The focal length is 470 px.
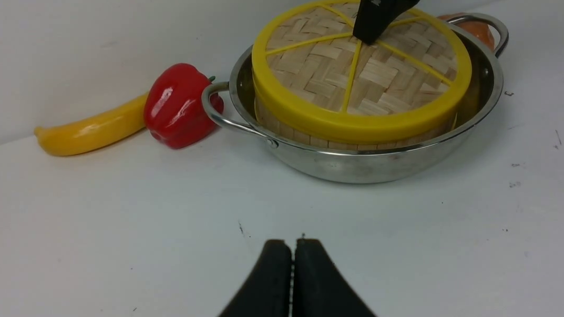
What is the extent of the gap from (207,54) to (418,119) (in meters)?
0.306

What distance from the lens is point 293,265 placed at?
0.101 m

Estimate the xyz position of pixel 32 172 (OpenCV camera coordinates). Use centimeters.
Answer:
(-27.2, 1.5, 52.1)

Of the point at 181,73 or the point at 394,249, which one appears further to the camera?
the point at 181,73

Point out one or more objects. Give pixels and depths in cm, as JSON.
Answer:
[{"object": "pot", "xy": [364, 167], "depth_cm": 42.2}, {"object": "steamer", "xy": [311, 137], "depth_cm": 43.5}]

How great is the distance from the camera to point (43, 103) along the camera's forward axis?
22.16 inches

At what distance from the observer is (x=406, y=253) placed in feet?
1.328

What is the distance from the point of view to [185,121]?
1.659 ft

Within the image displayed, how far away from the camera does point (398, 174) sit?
43.9 centimetres

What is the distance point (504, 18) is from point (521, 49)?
0.094 metres

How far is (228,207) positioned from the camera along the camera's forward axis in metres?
0.460

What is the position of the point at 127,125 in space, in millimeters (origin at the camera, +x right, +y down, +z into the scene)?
(-175, -38, 539)

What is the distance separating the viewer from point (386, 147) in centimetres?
42.9

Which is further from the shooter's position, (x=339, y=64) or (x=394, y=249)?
(x=339, y=64)

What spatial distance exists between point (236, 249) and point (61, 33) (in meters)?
0.314

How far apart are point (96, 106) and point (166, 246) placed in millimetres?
253

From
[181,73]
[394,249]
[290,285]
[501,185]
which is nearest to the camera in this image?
[290,285]

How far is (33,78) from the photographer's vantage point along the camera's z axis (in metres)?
0.540
